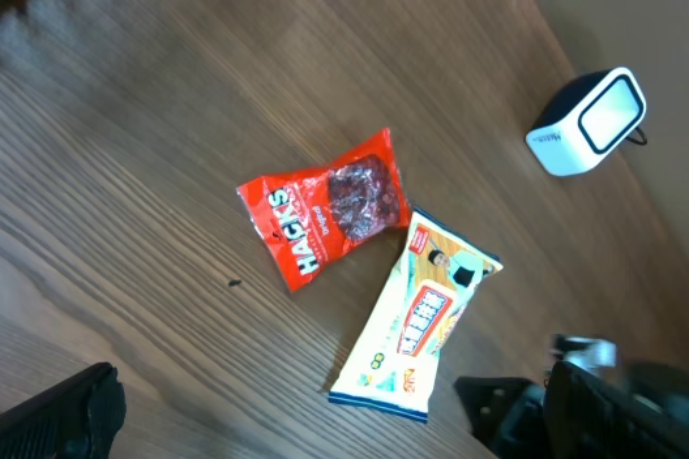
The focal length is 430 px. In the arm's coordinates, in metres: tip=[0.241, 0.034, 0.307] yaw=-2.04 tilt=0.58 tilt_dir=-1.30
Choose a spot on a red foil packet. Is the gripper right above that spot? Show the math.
Red foil packet: pixel (317, 207)
Going straight down, the gripper lands at: (178, 246)
Error right in the image ~ 0.123 m
Error up in the image ~ 0.036 m
Image right, in the arm's axes = (cos(yaw), sin(yaw)) = (cos(-2.04), sin(-2.04)) = (-0.452, -0.892)
Image up, in the arm's axes = (-sin(yaw), cos(yaw)) = (0.892, -0.452)
Move = error right * image right + error up * image up = 0.123 * (-0.452, -0.892) + 0.036 * (0.892, -0.452) = (-0.023, -0.126) m
New position = tip + move = (0.241, 0.034) + (-0.023, -0.126) = (0.218, -0.092) m
Length of the move = sqrt((-0.023)**2 + (-0.126)**2) = 0.128 m
Lined up (within 0.02 m)? 0.128 >= 0.02, so no
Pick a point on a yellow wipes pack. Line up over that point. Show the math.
Yellow wipes pack: pixel (440, 271)
Going straight down, the gripper lands at: (178, 246)
Error right in the image ~ 0.280 m
Error up in the image ~ -0.036 m
Image right, in the arm's axes = (cos(yaw), sin(yaw)) = (cos(-2.04), sin(-2.04)) = (-0.452, -0.892)
Image up, in the arm's axes = (-sin(yaw), cos(yaw)) = (0.892, -0.452)
Move = error right * image right + error up * image up = 0.280 * (-0.452, -0.892) + (-0.036) * (0.892, -0.452) = (-0.159, -0.233) m
New position = tip + move = (0.241, 0.034) + (-0.159, -0.233) = (0.082, -0.199) m
Length of the move = sqrt((-0.159)**2 + (-0.233)**2) = 0.282 m
Already lined up (within 0.02 m)? 0.282 >= 0.02, so no
